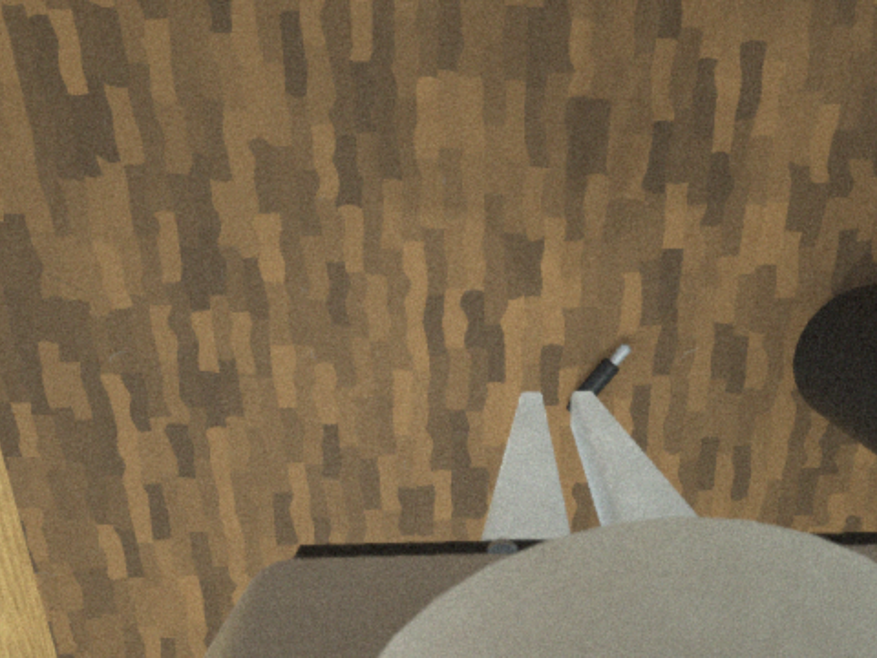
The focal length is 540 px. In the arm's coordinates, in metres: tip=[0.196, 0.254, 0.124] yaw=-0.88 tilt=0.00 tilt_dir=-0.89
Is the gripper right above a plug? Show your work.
Plug: at (603, 371)
Where the gripper would land: (535, 333)
Error right in the image: about 0.029 m
Error up in the image: about -0.016 m
Image right, in the arm's axes = (cos(yaw), sin(yaw)) = (cos(-0.88), sin(-0.88)) = (0.637, -0.771)
Image up, in the arm's axes = (-sin(yaw), cos(yaw)) = (0.771, 0.637)
Move = error right * image right + error up * image up = 0.029 * (0.637, -0.771) + (-0.016) * (0.771, 0.637) = (0.006, -0.033) m
Goal = tip + move = (0.196, 0.254) + (0.006, -0.033) = (0.202, 0.221) m
Distance to move = sqrt(0.006^2 + (-0.033)^2) = 0.034 m
Lined up (within 0.02 m)? 0.034 >= 0.02, so no
